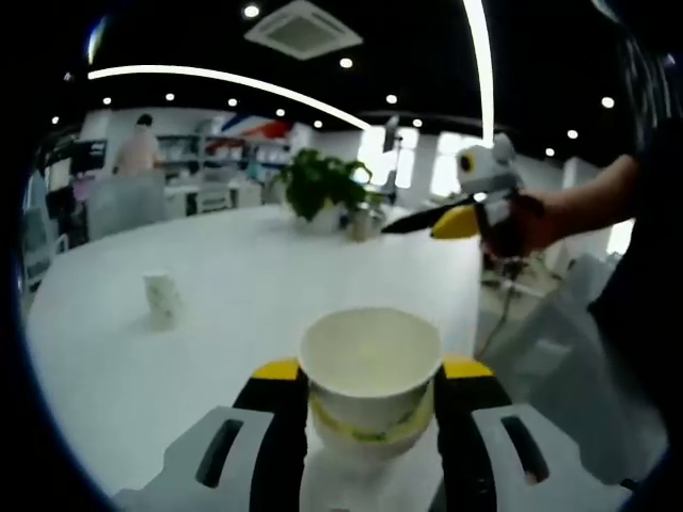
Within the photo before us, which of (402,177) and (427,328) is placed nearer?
(427,328)

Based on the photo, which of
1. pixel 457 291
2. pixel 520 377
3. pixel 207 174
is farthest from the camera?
pixel 207 174

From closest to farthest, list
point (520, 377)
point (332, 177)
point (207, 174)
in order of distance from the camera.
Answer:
1. point (520, 377)
2. point (332, 177)
3. point (207, 174)

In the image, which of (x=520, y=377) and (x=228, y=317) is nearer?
(x=520, y=377)

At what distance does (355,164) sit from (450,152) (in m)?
4.937

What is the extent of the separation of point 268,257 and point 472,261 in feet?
2.210

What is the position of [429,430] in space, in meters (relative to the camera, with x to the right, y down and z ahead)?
(0.067, 0.172, 0.179)

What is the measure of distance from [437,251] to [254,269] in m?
0.635

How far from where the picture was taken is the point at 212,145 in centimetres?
362.3

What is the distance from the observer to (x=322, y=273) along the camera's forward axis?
503 mm

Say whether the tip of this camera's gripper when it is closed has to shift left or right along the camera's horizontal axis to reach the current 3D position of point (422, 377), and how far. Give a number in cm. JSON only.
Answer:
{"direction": "right", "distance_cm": 2.6}

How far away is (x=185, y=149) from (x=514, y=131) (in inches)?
265.36

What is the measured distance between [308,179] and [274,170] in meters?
5.268

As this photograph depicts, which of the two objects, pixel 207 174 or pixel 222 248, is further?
pixel 207 174

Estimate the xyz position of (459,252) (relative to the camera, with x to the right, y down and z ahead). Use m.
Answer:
(0.386, -0.043, 0.869)

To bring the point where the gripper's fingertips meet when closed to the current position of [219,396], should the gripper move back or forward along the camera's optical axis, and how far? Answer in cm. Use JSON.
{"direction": "forward", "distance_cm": 4.9}

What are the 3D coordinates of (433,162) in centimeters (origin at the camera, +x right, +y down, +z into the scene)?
(164.8, -237.8, 485.8)

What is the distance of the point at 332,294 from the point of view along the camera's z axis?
42.2cm

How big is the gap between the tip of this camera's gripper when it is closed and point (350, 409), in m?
0.048

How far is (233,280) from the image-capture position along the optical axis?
405 millimetres

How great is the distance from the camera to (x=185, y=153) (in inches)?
123.67

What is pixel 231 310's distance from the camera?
316mm

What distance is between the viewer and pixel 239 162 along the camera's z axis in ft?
14.065

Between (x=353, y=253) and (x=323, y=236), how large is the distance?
18.0cm

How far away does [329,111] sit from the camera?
411.4 centimetres

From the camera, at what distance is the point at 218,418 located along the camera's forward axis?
2.03 inches

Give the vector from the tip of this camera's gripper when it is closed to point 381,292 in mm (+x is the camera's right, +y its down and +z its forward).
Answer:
(37, 10, 333)
